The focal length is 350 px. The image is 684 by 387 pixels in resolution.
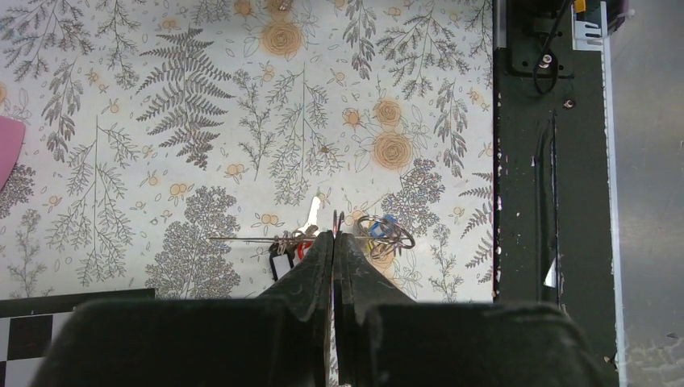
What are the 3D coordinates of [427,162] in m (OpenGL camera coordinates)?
(0.088, 0.036, -0.361)

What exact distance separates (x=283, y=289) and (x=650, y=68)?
50.1 cm

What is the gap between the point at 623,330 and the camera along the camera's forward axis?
1.119 feet

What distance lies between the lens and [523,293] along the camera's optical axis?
345 mm

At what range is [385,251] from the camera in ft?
1.134

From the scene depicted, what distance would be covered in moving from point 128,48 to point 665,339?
626mm

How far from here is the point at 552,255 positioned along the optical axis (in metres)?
0.351

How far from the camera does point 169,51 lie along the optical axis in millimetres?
367

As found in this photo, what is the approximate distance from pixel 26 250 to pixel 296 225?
0.852 ft

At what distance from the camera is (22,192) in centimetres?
33.8

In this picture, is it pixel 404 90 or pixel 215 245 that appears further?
pixel 404 90

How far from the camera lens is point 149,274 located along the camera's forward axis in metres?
0.332

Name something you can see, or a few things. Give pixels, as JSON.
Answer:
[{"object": "keyring", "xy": [281, 263]}]

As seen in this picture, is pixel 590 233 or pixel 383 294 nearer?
pixel 383 294

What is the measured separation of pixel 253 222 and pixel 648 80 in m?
0.461

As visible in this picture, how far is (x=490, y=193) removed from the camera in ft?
1.179

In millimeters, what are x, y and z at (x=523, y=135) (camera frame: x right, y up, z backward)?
(192, 66, -369)

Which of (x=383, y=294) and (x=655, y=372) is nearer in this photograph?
(x=383, y=294)
